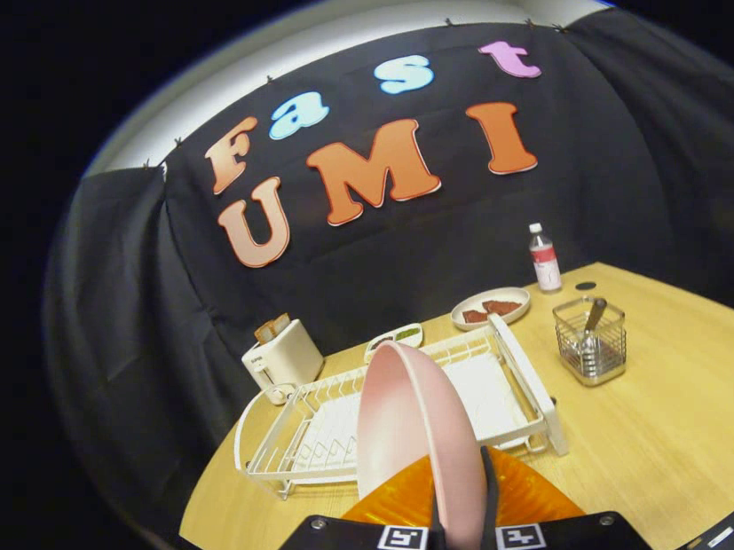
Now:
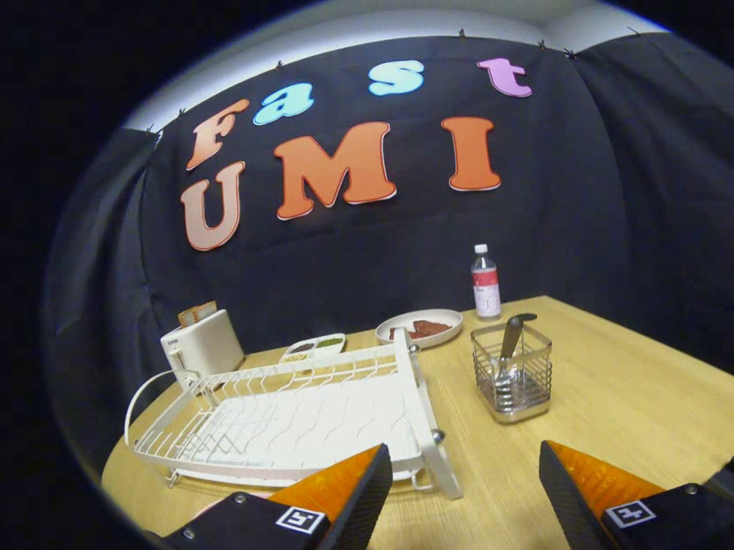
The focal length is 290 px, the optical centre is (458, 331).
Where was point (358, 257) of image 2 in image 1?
[417, 250]
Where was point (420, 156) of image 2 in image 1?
[454, 147]
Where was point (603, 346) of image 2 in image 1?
[661, 312]
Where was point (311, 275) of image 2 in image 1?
[375, 272]
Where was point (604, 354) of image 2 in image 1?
[663, 320]
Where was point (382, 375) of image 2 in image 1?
[475, 357]
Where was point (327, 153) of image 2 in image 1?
[362, 156]
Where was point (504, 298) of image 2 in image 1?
[562, 270]
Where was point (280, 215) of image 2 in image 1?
[332, 221]
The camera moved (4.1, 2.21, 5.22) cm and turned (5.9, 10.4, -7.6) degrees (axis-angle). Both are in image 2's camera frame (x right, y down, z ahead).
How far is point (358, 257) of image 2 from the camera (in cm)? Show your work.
Match in image 1: (417, 250)
Lens distortion: too large to triangulate
Depth ≈ 69.8 cm
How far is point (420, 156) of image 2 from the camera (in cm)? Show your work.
Match in image 1: (454, 147)
Lens distortion: too large to triangulate
Depth ≈ 64.1 cm
